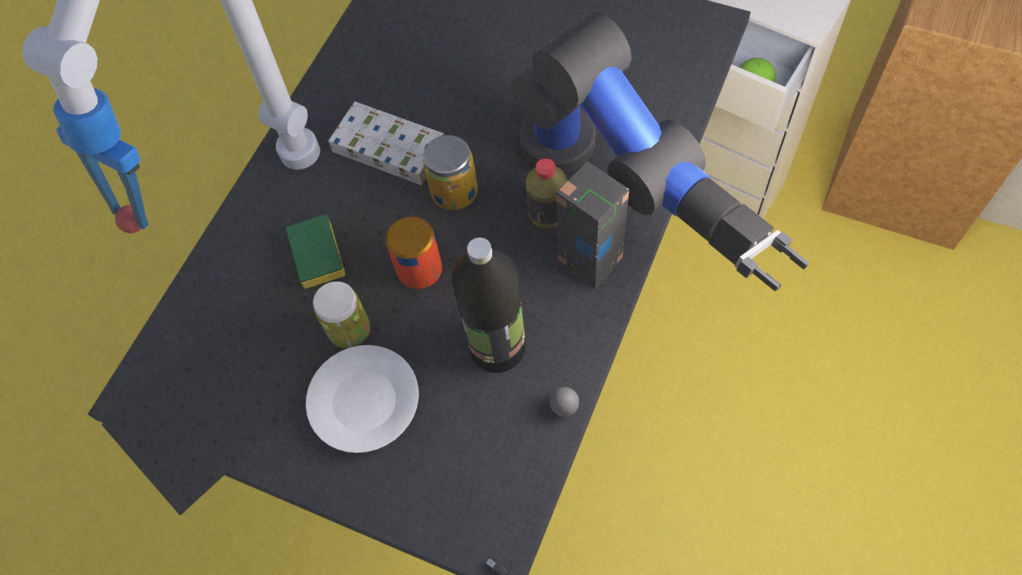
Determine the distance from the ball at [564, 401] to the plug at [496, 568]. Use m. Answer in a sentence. Measured in 3D, the distance from the ball at [564, 401] to the plug at [496, 568] is 0.25 m.
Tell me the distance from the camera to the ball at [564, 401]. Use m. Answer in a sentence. The distance between the camera and the ball at [564, 401] comes out to 1.35 m.
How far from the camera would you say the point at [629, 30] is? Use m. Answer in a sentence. Looking through the camera, the point at [629, 30] is about 1.71 m away.
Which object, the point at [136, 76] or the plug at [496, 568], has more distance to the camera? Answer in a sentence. When the point at [136, 76] and the plug at [496, 568] are compared by camera distance, the farther is the point at [136, 76].
